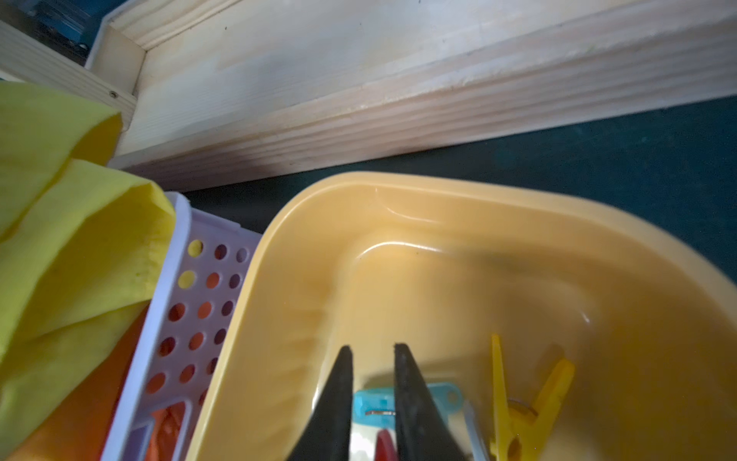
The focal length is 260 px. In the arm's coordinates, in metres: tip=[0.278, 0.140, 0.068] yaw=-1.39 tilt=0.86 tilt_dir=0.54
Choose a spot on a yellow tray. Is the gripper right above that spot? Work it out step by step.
Yellow tray: pixel (399, 208)
Where the gripper would land: (408, 346)
Gap right in the image: about 0.008 m (measured in the arm's xy plane; from this camera angle, the point appears left of the landing spot)
Gap up in the image: about 0.062 m
Image right, in the arm's axes = (cos(yaw), sin(yaw)) = (cos(-1.39), sin(-1.39)) = (0.180, -0.984)
Image up, in the arm's axes = (-sin(yaw), cos(yaw)) = (0.984, 0.180)
Move = gap right * image right + gap up * image up = 0.008 * (0.180, -0.984) + 0.062 * (0.984, 0.180) = (0.062, 0.003) m
Target = tip + move = (0.278, 0.140) + (0.062, 0.003) = (0.340, 0.143) m
Length of the move = sqrt(0.062^2 + 0.003^2) = 0.062 m
Lined up (within 0.02 m)? 0.062 >= 0.02, so no
